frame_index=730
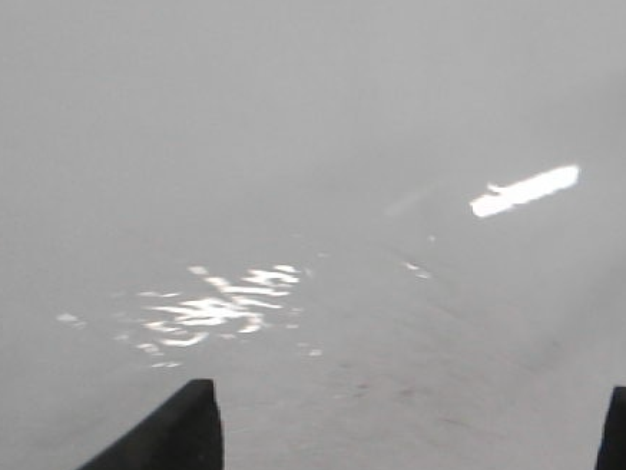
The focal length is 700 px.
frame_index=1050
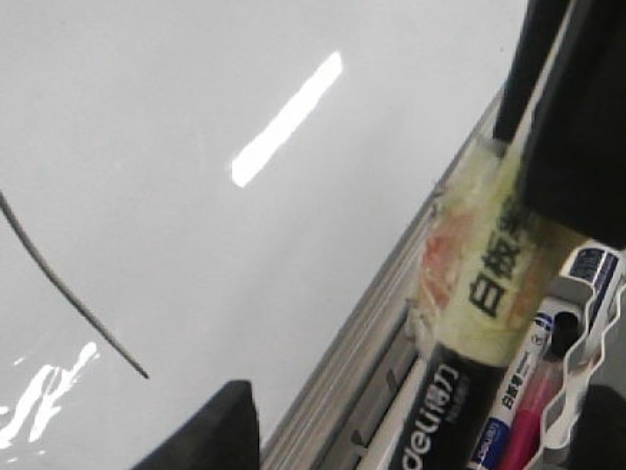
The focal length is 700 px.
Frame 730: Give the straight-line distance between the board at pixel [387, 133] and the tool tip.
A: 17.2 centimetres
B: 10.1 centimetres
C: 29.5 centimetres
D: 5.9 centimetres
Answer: A
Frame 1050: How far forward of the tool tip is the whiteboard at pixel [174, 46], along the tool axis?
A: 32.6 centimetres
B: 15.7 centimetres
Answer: B
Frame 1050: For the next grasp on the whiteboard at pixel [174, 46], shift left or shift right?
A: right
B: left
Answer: B
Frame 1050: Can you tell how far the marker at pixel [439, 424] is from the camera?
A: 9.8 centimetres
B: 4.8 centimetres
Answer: A
